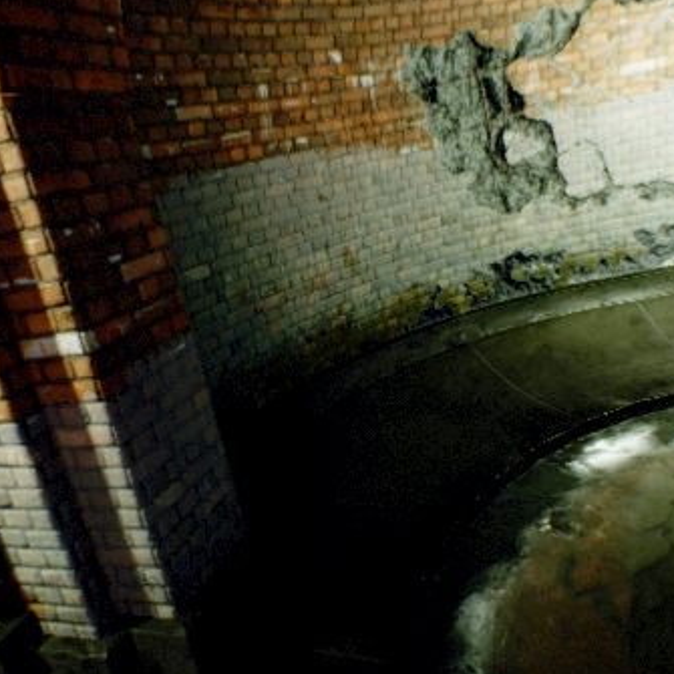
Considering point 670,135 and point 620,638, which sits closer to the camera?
point 620,638

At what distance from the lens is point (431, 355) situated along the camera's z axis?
18.8 ft

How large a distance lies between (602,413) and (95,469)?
3.70 metres

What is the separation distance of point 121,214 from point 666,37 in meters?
5.13

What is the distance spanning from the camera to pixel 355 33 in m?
4.96

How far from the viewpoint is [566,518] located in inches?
150

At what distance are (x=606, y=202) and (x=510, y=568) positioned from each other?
3.89 m

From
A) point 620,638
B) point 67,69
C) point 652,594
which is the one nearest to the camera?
point 67,69

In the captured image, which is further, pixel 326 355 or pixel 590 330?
pixel 590 330

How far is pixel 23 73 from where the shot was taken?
219 cm

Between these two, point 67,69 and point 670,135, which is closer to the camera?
point 67,69

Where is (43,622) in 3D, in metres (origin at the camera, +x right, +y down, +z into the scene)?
(-1.27, 1.25, 2.74)

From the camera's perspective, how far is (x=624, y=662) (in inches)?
106

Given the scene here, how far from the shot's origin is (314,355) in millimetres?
5038

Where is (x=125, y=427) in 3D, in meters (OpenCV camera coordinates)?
(-0.82, 0.36, 2.51)

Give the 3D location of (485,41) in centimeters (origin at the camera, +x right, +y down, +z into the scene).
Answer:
(124, -242, 547)

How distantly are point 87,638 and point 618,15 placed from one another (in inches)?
235

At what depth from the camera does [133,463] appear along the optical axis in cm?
253

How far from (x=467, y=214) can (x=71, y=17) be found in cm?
401

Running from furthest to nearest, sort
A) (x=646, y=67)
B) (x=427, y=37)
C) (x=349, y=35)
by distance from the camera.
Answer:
(x=646, y=67)
(x=427, y=37)
(x=349, y=35)

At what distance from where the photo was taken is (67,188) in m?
2.36

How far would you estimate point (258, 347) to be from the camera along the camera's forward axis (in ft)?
15.0

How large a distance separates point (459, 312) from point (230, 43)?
9.88 ft
